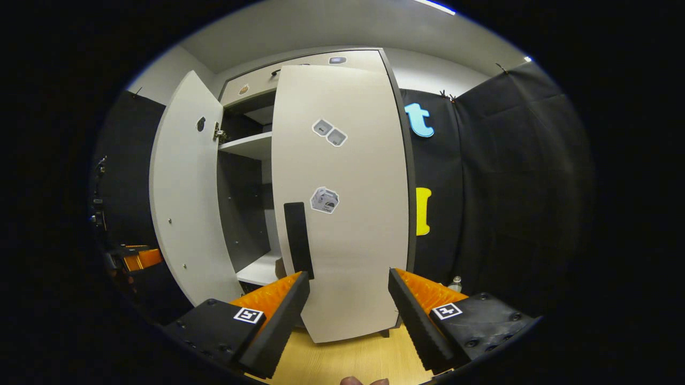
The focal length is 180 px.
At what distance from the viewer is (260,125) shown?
62.6 cm

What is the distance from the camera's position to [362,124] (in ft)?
1.057

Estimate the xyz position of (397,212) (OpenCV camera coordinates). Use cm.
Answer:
(10.9, 3.5, 33.3)

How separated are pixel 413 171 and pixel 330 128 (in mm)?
198

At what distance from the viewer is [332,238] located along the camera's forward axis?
33.1 centimetres

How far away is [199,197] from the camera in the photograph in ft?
1.034

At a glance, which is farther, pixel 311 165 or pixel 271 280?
pixel 271 280

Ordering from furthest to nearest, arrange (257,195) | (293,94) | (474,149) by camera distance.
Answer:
(474,149) > (257,195) > (293,94)

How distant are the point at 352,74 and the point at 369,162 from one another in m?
0.271

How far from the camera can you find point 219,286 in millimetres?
312

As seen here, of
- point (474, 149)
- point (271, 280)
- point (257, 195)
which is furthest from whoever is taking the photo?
point (474, 149)

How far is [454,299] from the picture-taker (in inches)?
2.75

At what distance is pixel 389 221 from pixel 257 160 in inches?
23.56

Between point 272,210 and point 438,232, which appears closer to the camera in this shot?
point 272,210

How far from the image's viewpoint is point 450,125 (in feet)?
3.185

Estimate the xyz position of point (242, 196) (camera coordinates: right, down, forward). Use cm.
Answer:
(-36.1, -0.1, 53.6)

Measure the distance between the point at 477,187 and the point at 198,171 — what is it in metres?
1.351

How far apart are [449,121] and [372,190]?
114.7 centimetres

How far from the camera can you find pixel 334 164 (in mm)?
324

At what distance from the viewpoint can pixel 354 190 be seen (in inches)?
12.92

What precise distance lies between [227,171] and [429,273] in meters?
1.366

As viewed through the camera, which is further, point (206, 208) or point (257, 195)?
point (257, 195)

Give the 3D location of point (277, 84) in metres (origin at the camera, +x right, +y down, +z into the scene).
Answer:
(-0.180, -0.346, 0.343)
